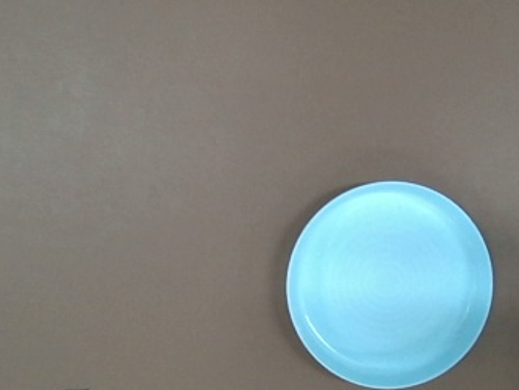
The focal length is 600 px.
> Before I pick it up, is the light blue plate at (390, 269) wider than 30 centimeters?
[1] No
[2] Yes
[1]
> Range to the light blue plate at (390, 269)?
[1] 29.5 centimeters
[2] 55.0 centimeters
[2]
